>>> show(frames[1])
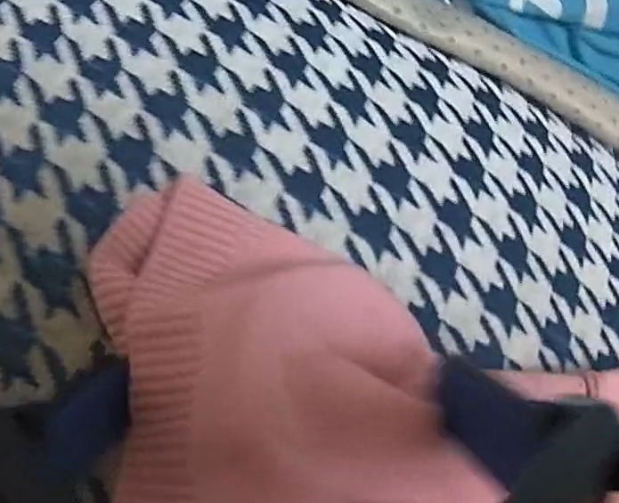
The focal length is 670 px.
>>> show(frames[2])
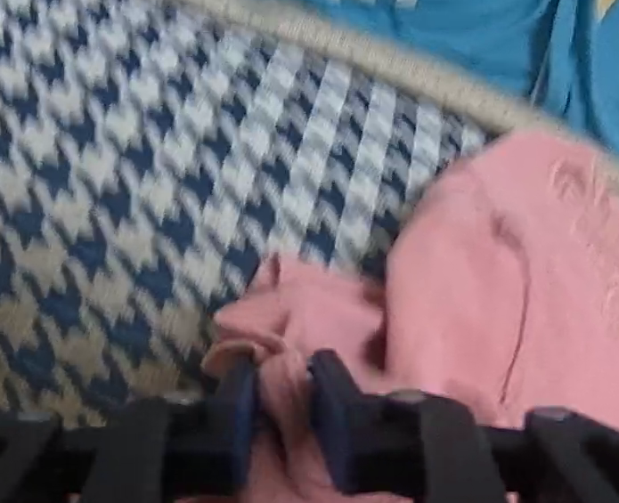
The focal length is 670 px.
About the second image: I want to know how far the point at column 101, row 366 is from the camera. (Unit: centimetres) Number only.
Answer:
18.8
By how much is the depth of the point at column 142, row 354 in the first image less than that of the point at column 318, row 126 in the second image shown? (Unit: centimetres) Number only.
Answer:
13.2
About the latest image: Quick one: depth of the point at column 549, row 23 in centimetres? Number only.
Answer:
30.8
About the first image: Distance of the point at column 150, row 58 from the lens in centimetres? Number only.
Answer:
19.8
